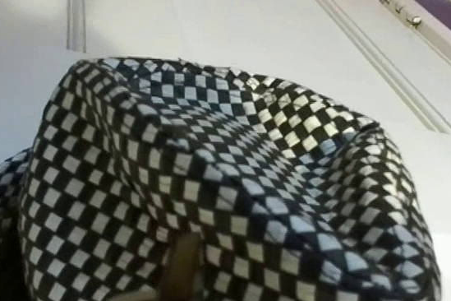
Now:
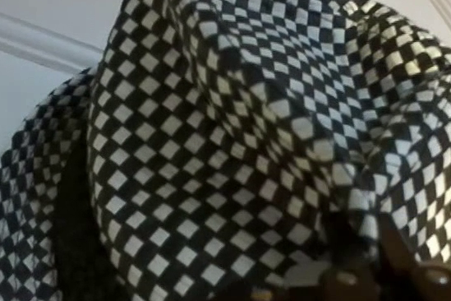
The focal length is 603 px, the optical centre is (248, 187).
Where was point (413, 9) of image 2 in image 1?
[317, 34]
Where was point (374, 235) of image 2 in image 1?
moved
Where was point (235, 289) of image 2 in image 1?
on the gripper
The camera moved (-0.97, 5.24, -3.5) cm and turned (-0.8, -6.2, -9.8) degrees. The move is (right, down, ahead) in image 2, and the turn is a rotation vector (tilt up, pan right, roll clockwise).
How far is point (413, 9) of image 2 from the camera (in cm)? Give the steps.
In image 1: (317, 34)
Lens distortion: small
Without the rotation = (317, 34) rotated by (0.8, 6.2, 9.8) degrees = (411, 42)
Disparity in y = 42 − 9 = 33 px
Pixels from centre = 42 − 187 = -145 px
Depth = (focal length × move down − pixels from centre × move ahead) / disparity = (603 × 5.24 − (-145) × (-3.5)) / 33 = (3159.72 − 507.5) / 33 = 2652.22 / 33 = 80.4 cm
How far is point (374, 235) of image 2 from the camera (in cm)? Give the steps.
In image 1: it moved, so can't triangulate
Depth ≈ 15.3 cm
